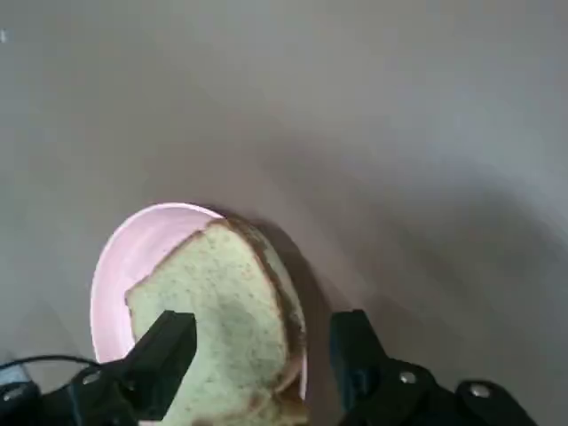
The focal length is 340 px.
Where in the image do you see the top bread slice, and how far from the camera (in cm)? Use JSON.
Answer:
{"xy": [216, 320], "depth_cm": 20.2}

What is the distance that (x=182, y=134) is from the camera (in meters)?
0.274

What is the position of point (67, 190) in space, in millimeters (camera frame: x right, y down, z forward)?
(-221, -27, 344)

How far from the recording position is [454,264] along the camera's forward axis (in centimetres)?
19.2

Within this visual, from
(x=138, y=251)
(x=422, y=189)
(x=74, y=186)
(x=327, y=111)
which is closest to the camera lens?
(x=422, y=189)

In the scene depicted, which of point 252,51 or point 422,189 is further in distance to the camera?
point 252,51

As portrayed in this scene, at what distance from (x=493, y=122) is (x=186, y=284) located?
20.0cm

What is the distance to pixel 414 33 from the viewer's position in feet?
0.640

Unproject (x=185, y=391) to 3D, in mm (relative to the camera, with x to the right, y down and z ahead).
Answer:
(-65, 111, 216)

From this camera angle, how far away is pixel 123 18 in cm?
29.8

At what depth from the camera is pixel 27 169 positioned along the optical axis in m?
0.374

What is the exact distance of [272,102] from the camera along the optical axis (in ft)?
0.779

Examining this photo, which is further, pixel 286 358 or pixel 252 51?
pixel 252 51

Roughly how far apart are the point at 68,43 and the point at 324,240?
0.320m

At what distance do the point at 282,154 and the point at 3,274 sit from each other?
39.5 cm

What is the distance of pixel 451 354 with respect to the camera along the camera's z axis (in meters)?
0.194

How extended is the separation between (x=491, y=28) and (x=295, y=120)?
11.9 cm

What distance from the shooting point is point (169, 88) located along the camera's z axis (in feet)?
0.913
